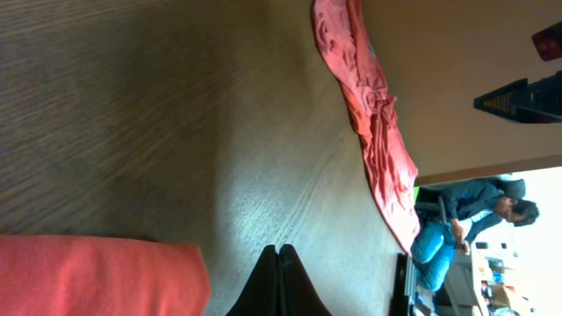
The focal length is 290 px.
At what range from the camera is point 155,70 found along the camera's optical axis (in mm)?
225

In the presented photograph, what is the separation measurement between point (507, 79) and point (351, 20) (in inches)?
16.15

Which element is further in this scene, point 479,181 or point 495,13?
point 479,181

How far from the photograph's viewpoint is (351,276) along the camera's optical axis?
42.6 cm

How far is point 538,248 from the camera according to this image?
7.733ft

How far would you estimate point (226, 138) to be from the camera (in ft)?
0.90

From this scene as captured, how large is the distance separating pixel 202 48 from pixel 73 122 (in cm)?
13.8

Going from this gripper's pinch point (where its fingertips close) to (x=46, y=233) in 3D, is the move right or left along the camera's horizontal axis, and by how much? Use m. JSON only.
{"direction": "left", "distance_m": 0.126}

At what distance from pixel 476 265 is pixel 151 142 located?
3.10 m

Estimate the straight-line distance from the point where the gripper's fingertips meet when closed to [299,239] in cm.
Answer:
24.9

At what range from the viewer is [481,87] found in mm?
710

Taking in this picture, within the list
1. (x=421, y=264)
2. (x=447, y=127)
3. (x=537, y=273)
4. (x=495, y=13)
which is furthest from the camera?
(x=537, y=273)

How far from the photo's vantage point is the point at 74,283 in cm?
12.0

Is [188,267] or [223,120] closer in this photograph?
[188,267]

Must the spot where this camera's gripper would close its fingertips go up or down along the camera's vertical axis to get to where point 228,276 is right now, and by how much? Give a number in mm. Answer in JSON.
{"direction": "down", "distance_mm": 67}

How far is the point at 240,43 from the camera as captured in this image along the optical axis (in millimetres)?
318

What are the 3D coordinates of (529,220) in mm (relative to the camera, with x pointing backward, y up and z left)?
(-2054, -451, -1803)

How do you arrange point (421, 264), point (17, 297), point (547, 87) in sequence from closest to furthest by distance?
point (17, 297) < point (547, 87) < point (421, 264)

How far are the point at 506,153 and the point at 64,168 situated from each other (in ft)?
3.18

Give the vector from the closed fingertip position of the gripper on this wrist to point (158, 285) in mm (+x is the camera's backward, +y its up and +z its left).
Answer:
(-56, -34, 65)

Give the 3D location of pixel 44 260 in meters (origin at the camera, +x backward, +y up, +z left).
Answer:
(-0.117, -0.042, 0.098)

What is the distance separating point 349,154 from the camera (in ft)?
1.66

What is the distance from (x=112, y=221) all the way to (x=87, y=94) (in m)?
0.08

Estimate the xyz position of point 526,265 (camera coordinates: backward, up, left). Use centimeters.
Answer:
(-249.1, -94.2, -216.2)

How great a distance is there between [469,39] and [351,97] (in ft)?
1.20

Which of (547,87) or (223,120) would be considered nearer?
(223,120)

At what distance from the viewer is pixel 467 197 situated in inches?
87.97
